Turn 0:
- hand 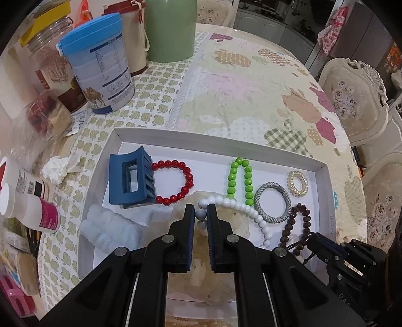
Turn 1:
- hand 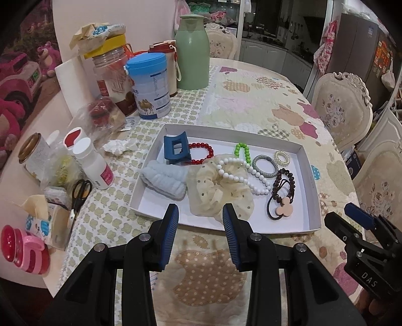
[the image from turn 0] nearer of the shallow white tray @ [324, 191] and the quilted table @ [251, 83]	shallow white tray
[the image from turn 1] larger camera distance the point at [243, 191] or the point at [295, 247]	point at [243, 191]
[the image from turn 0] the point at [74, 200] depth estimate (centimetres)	16.7
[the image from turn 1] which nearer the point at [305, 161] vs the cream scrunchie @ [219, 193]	cream scrunchie @ [219, 193]
